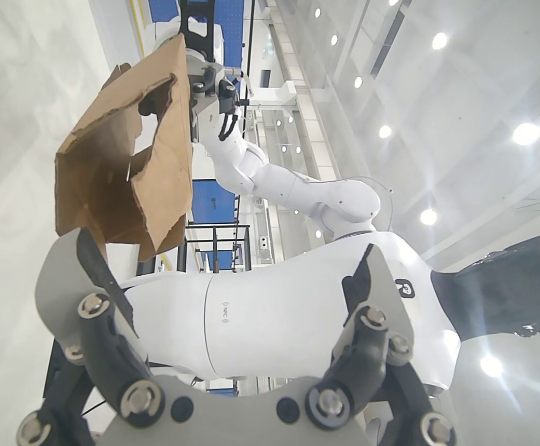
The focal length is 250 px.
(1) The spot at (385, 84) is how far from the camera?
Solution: 5.071 m
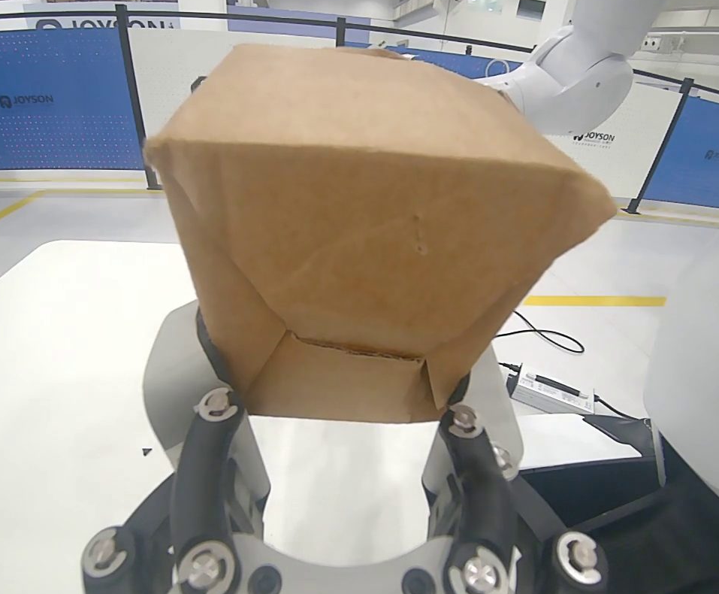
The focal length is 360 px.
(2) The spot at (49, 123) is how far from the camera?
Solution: 2.506 m
